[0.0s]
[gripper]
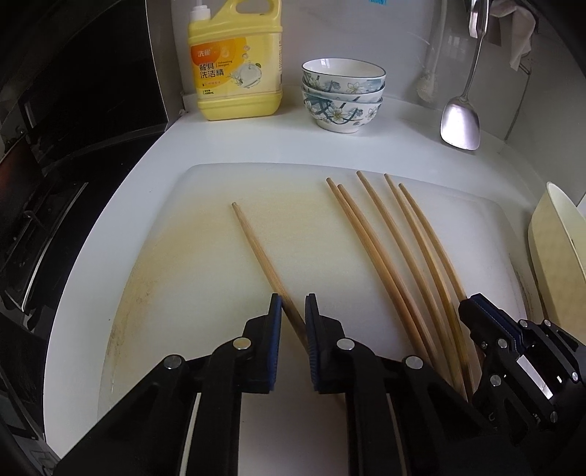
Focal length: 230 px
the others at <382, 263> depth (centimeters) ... 14.9
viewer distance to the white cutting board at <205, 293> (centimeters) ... 13.7
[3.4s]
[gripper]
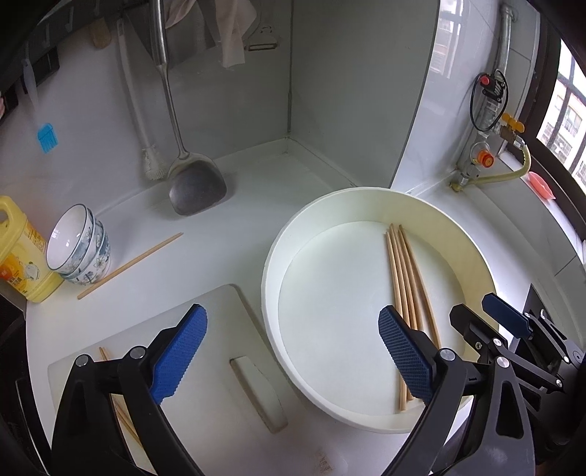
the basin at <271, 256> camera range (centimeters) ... 21.9
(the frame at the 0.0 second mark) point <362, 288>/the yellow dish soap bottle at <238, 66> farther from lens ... yellow dish soap bottle at <238, 66>
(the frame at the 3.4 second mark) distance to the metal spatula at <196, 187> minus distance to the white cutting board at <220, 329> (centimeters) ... 8.5
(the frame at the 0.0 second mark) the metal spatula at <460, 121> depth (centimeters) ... 26.5
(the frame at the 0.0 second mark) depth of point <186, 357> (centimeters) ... 11.2
